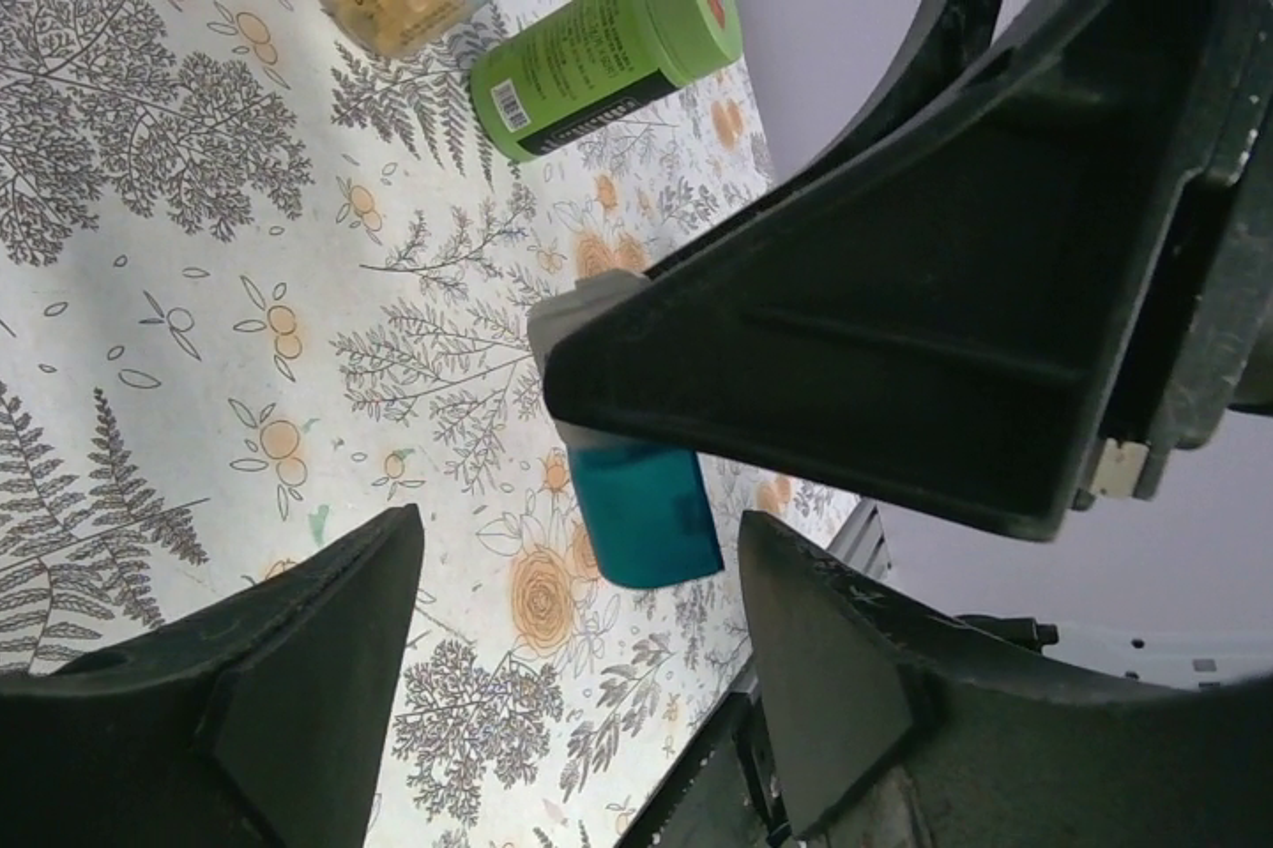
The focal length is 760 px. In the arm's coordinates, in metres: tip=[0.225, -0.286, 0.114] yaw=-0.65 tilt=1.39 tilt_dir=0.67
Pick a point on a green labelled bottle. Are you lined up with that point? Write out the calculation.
Green labelled bottle: pixel (607, 53)
Going straight down, the gripper lands at: (575, 527)
Gap right in the image ≈ 0.063 m
Gap up in the image ≈ 0.208 m
Image right, in the arm's axes = (cos(yaw), sin(yaw)) = (cos(-0.65), sin(-0.65)) = (0.796, -0.605)
Image up, in the arm's axes = (-sin(yaw), cos(yaw)) = (0.605, 0.796)
Move = gap right × image right + gap up × image up = 0.063 × (0.796, -0.605) + 0.208 × (0.605, 0.796) = (0.176, 0.127) m
Target = tip + move = (0.225, -0.286) + (0.176, 0.127) = (0.401, -0.159) m
Distance to move = √(0.176² + 0.127²) = 0.217 m
Lined up (within 0.02 m)? 0.217 ≥ 0.02, so no
